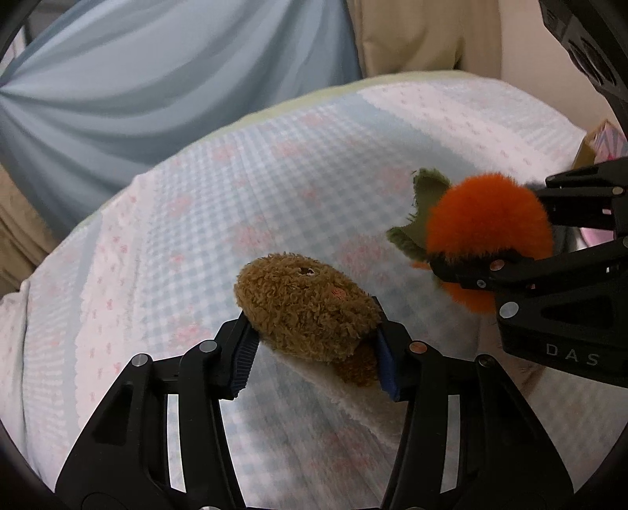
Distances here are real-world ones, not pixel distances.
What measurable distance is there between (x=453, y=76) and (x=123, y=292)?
2.811ft

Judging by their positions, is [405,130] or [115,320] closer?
[115,320]

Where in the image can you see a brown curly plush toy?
(306, 310)

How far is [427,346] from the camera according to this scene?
3.06 inches

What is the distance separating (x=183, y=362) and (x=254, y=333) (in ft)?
0.13

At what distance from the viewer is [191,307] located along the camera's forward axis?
0.19m

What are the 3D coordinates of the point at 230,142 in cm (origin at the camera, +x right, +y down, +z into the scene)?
(-14.7, -19.5, 37.3)

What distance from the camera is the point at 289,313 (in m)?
0.10

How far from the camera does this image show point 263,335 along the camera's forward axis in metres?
0.10

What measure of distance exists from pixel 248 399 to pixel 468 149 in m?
0.35

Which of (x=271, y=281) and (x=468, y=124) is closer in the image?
(x=271, y=281)

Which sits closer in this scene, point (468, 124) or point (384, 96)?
point (468, 124)

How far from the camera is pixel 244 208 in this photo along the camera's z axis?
0.813 feet

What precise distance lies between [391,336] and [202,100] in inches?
27.91

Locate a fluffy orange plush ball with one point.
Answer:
(487, 220)

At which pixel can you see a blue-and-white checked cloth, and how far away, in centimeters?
(220,204), 26.2 centimeters

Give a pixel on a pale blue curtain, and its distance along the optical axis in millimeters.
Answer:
(157, 79), 403 millimeters

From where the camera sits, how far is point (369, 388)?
0.316ft

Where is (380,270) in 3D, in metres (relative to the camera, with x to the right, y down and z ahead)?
(0.049, 0.013, 0.172)

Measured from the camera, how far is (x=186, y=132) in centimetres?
55.2

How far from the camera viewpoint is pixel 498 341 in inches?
4.50
